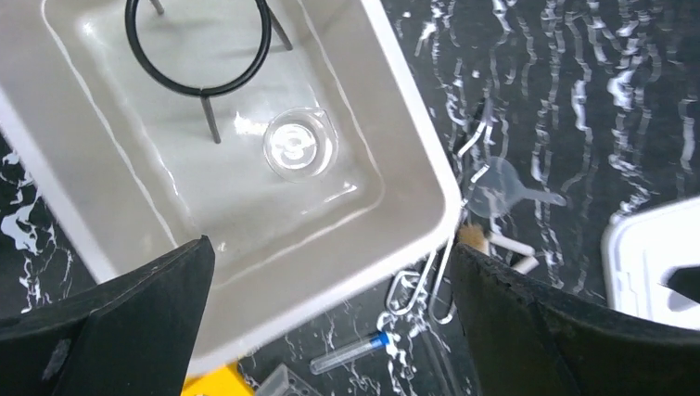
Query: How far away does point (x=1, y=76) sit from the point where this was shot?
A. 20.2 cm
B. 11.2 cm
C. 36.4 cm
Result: A
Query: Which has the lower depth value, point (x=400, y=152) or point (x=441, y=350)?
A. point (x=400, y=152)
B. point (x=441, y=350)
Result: A
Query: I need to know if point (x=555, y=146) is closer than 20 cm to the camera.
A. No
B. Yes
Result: A
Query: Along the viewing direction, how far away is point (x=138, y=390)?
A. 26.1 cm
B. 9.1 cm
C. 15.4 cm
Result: B
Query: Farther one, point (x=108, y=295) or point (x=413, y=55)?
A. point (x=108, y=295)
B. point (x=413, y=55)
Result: B
